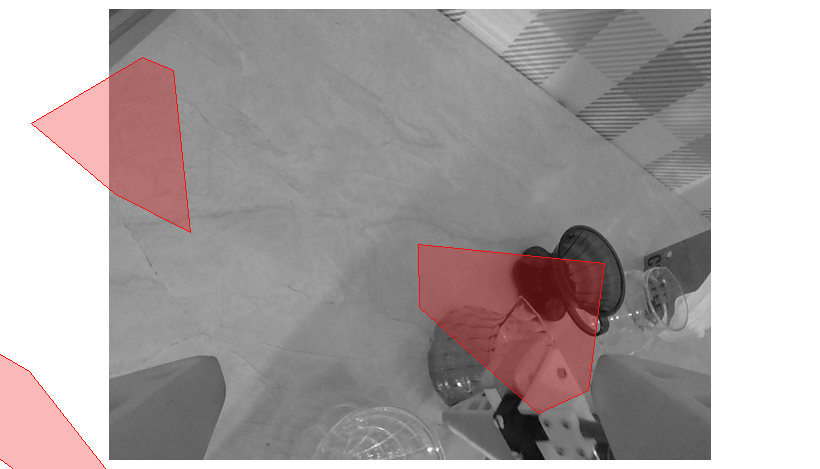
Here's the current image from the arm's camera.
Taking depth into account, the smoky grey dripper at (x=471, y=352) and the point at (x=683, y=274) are 39 cm apart.
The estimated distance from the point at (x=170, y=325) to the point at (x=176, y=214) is 10 cm.
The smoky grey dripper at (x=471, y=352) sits 33 cm from the camera.
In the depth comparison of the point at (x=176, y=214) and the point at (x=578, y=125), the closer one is the point at (x=176, y=214).
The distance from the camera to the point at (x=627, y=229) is 61 cm.
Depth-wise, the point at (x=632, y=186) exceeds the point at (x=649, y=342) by 12 cm.
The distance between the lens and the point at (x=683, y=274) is 52 cm.
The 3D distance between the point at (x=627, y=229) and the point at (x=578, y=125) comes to 20 cm.
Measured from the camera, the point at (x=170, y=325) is 29 cm away.
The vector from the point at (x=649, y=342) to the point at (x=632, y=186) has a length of 28 cm.
